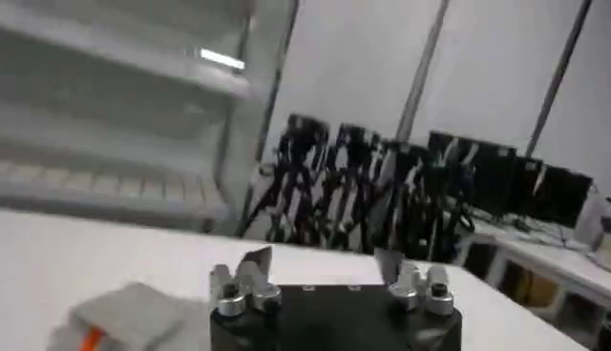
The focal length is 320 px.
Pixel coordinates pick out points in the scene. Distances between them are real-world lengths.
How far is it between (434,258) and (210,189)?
1018 mm

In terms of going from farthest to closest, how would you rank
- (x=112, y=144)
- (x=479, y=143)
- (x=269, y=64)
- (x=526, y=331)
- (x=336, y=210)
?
(x=479, y=143), (x=336, y=210), (x=112, y=144), (x=269, y=64), (x=526, y=331)

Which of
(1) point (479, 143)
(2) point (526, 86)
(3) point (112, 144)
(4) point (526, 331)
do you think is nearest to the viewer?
(4) point (526, 331)

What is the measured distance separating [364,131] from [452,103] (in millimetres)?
1090

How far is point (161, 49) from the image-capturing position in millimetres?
1131

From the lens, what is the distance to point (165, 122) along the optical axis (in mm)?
1155

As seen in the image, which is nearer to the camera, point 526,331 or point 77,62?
point 526,331

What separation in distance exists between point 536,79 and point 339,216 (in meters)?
2.034

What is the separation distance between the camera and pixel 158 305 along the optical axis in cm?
33.2

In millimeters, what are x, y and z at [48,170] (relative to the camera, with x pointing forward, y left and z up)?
(852, 705, 26)

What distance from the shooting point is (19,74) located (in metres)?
0.960

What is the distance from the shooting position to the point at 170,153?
118.5 centimetres

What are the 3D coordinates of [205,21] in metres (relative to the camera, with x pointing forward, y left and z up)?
(1.173, 0.377, 0.593)

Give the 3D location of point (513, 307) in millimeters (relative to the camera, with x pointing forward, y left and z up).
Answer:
(645, -427, -264)

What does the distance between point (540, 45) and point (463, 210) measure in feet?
5.380

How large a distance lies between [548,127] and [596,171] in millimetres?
1106

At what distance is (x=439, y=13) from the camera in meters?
1.815

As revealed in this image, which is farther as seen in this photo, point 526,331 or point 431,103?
point 431,103

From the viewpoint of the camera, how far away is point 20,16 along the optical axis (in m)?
0.693

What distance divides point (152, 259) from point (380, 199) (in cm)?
119.8

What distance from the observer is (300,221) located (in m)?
1.109

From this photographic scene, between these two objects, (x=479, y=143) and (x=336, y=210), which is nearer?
(x=336, y=210)

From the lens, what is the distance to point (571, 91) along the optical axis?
2.489 metres
